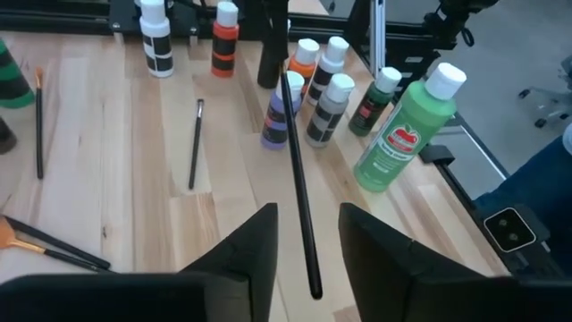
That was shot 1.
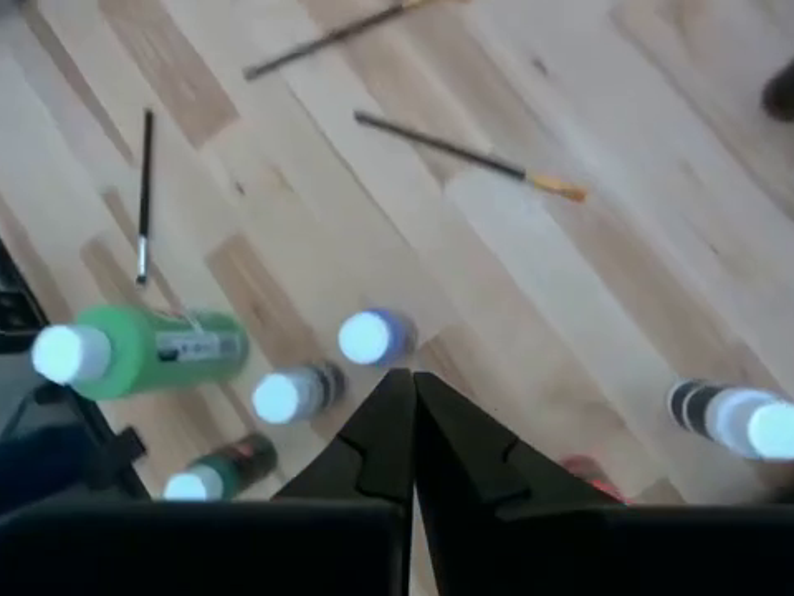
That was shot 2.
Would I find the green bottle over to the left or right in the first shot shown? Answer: right
